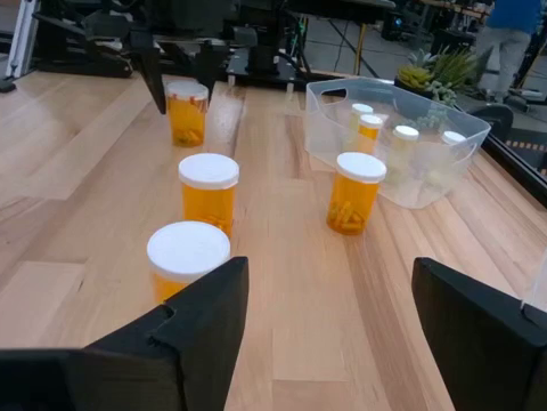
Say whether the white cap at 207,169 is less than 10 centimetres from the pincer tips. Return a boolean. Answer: false
